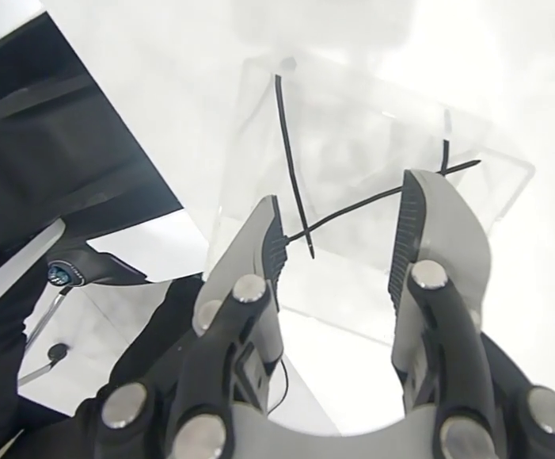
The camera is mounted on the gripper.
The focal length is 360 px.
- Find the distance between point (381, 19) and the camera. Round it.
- approx. 12 centimeters
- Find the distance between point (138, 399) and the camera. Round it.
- approx. 8 centimeters
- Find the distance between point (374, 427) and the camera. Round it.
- approx. 25 centimeters
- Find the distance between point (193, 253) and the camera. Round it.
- approx. 66 centimeters
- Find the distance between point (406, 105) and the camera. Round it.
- approx. 13 centimeters
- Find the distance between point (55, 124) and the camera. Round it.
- approx. 55 centimeters
